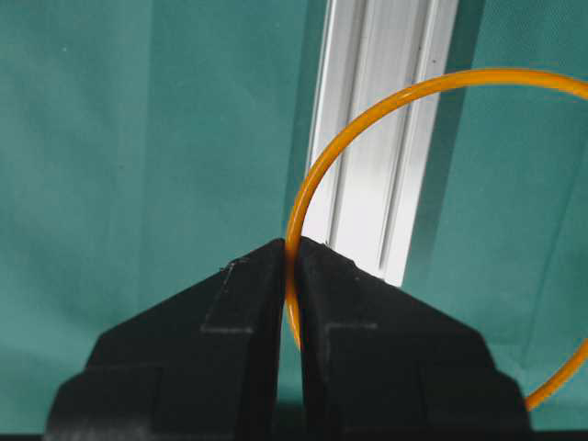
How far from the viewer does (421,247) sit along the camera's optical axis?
375 mm

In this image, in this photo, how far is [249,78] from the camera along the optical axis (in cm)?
32.4

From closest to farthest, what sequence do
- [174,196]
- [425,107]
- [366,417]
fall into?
[366,417] → [425,107] → [174,196]

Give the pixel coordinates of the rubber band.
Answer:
[350,133]

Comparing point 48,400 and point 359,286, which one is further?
point 48,400

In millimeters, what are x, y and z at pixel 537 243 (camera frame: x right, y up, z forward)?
(156, -9, 376)

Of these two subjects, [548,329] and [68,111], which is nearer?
[68,111]

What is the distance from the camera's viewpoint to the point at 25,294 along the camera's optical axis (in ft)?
1.23

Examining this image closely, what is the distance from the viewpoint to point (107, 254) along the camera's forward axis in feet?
1.22

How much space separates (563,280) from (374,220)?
14.7 centimetres

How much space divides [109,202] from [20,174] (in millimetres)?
51

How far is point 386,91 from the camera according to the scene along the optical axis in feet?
0.98

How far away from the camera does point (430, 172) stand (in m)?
0.35

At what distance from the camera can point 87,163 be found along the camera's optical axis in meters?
0.34

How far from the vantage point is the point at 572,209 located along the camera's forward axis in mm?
365

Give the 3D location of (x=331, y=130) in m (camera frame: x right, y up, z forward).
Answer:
(0.021, 0.051, 0.308)

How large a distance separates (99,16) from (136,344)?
0.877ft
